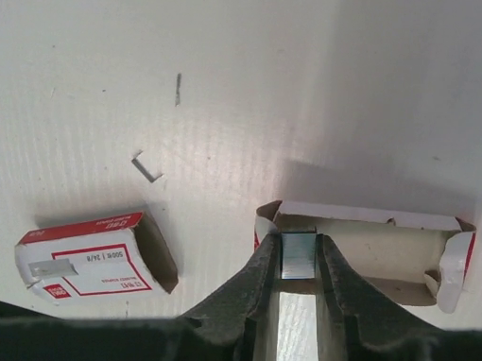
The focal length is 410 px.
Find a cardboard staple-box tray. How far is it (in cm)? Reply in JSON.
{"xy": [100, 260], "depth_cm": 17.6}
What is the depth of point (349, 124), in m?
0.145
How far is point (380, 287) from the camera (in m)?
0.157
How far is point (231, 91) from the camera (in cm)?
14.8
